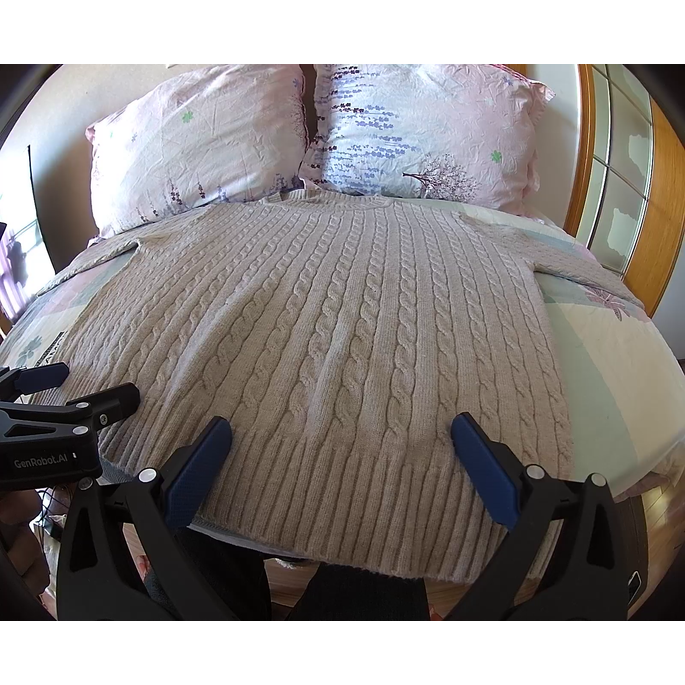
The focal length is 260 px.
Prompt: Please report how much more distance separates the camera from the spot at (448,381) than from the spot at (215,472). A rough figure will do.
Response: 2 in

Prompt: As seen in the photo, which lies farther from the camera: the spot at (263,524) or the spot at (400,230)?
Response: the spot at (400,230)

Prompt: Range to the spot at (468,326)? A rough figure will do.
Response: 6 in

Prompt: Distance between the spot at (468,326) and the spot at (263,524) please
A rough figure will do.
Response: 6 in

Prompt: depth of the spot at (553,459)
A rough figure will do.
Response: 4 in

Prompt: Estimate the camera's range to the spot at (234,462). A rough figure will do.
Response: 4 in

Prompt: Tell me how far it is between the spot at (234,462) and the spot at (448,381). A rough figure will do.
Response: 4 in

